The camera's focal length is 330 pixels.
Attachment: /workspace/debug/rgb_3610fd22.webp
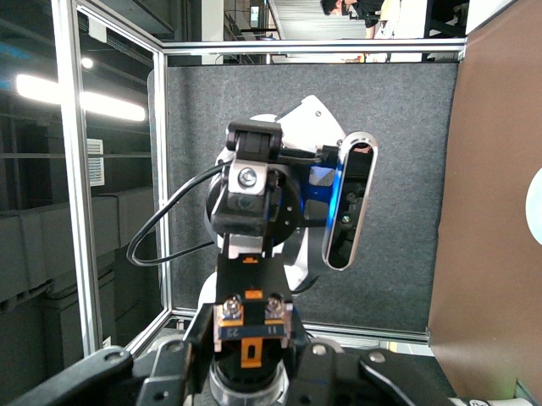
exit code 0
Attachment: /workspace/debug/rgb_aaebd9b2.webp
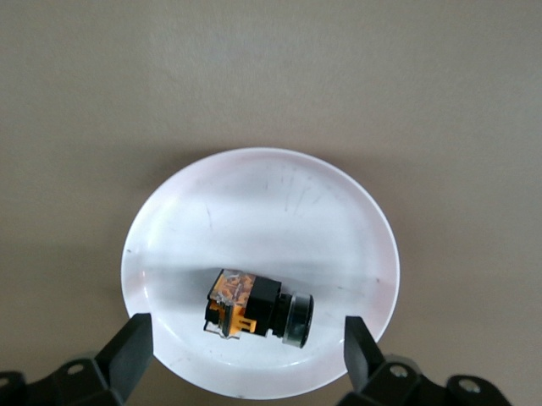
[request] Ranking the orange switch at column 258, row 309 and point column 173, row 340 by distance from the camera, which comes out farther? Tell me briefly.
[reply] Point column 173, row 340.
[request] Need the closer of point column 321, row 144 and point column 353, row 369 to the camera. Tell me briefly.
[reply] It looks like point column 353, row 369 is nearer.
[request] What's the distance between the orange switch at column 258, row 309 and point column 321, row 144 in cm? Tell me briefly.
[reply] 11.3 cm
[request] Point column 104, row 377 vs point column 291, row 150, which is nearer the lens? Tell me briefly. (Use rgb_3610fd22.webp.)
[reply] Point column 104, row 377 is closest.
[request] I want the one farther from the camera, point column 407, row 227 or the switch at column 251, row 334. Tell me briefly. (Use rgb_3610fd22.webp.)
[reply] Point column 407, row 227, by depth.
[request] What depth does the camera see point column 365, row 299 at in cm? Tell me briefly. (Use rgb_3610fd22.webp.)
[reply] 144.8 cm, roughly.
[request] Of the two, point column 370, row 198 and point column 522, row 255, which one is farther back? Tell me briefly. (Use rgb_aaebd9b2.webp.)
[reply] Point column 522, row 255, by depth.
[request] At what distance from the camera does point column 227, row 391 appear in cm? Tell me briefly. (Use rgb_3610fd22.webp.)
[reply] 14.2 cm from the camera.
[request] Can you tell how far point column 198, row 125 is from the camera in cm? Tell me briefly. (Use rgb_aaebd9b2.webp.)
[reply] Close to 20.9 cm.
